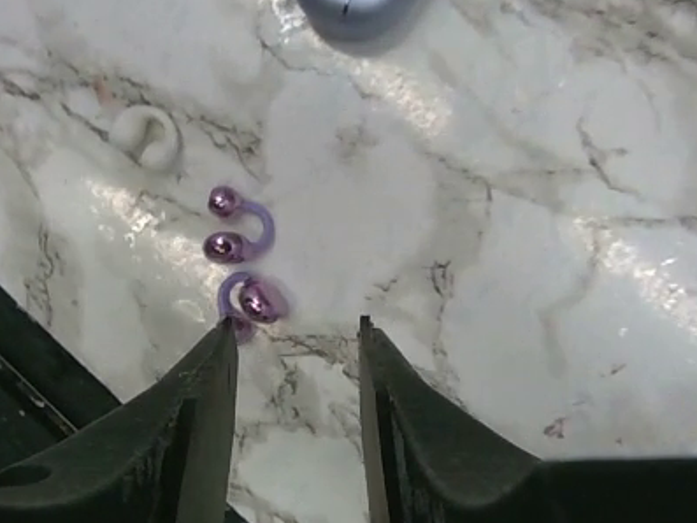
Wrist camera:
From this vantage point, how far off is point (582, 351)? I'd estimate 25.3 centimeters.
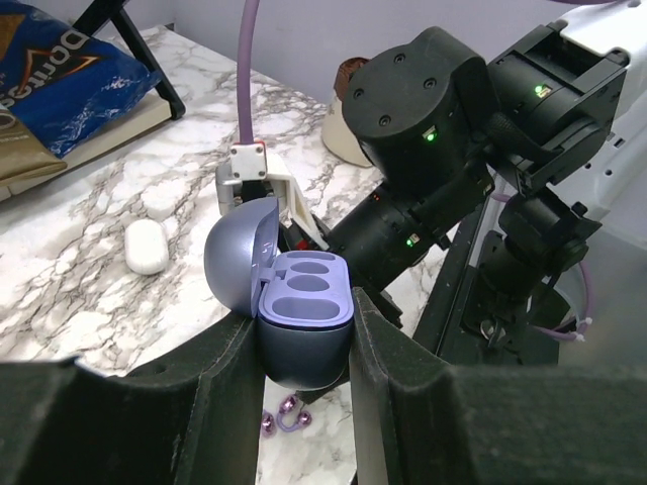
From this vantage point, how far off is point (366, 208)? I'd estimate 26.2 centimeters.
